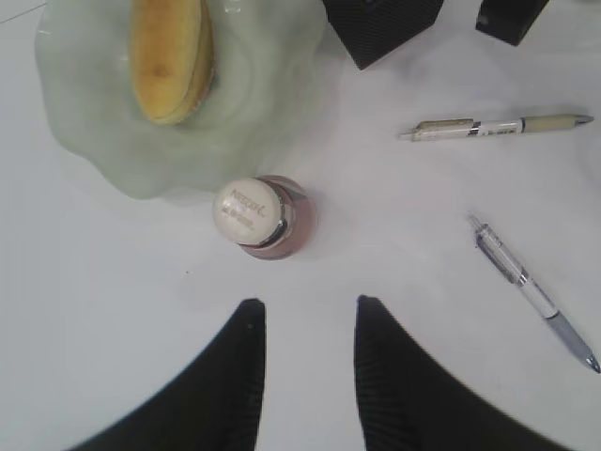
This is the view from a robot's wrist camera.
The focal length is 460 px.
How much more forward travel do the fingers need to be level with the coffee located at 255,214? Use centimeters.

10.0 cm.

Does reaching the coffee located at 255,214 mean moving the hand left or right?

Left.

